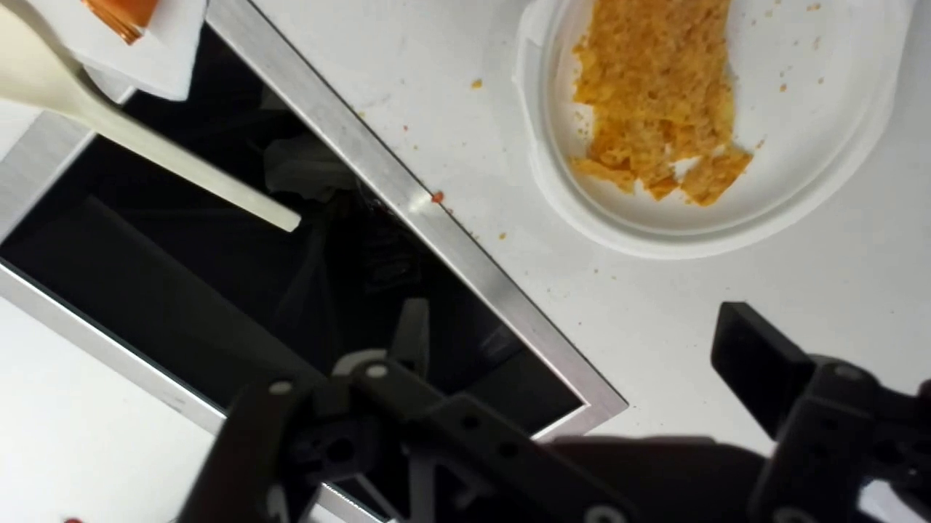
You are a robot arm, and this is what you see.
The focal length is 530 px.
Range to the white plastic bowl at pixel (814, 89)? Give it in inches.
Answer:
8.6
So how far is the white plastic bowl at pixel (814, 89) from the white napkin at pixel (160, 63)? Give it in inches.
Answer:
10.2
